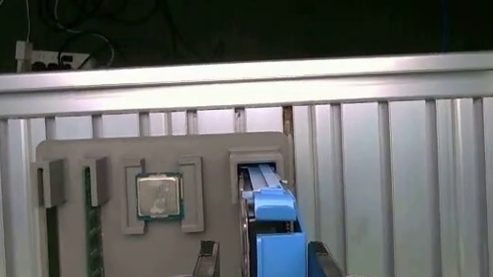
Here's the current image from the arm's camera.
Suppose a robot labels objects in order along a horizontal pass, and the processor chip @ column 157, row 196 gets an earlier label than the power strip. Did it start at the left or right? right
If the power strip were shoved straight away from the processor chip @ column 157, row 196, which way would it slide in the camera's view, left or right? left
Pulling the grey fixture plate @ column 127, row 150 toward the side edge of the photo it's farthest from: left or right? right
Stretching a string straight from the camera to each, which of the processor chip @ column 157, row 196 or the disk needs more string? the processor chip
